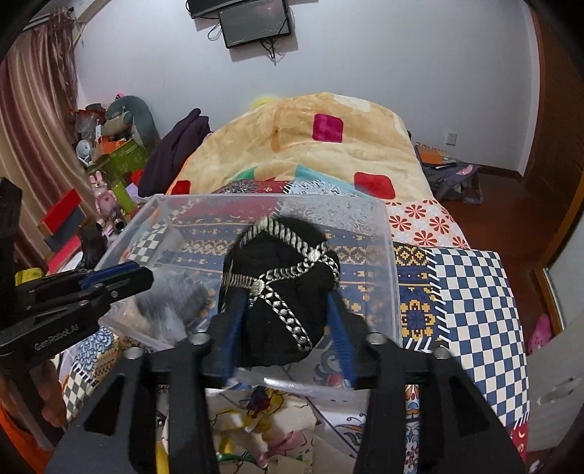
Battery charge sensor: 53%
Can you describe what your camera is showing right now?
A clear plastic bin holding a black item with studded straps sits on a bed with colorful patchwork bedding, with black gripper parts in the foreground and a cluttered room behind.
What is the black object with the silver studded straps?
A black bag
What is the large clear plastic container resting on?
A bed with patterned bedding
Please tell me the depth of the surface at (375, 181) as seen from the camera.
About 45.1 cm.
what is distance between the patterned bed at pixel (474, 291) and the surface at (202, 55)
About 168.7 cm.
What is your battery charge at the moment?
53%
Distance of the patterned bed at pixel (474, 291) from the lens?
About 18.0 cm.
